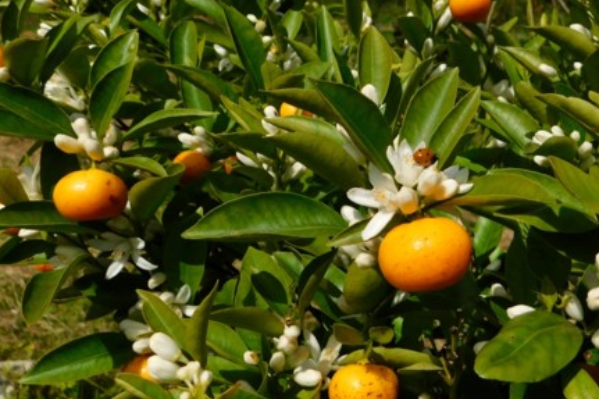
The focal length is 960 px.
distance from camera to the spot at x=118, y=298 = 0.53 m
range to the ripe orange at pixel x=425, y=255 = 0.36 m
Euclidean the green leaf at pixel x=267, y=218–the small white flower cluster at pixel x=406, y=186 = 0.07 m
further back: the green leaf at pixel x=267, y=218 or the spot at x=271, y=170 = The spot at x=271, y=170
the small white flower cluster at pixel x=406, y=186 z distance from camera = 0.39 m
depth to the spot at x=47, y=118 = 0.47 m
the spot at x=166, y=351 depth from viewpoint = 0.43 m
